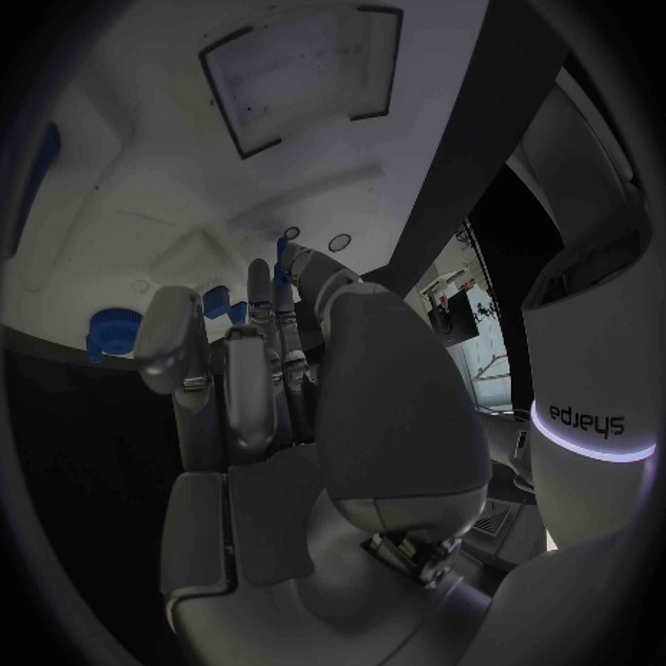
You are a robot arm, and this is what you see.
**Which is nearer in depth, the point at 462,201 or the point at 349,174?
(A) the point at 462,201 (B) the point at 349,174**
B

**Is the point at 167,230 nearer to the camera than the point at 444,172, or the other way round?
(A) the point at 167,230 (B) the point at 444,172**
A

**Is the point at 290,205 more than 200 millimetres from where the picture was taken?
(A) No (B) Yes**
A

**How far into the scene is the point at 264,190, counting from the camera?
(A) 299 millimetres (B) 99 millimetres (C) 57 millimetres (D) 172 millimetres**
B

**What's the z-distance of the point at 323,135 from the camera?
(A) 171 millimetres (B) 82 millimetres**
B

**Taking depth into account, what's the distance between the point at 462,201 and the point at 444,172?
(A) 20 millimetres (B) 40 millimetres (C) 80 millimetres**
C

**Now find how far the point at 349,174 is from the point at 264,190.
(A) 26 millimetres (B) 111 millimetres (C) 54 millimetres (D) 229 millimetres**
C

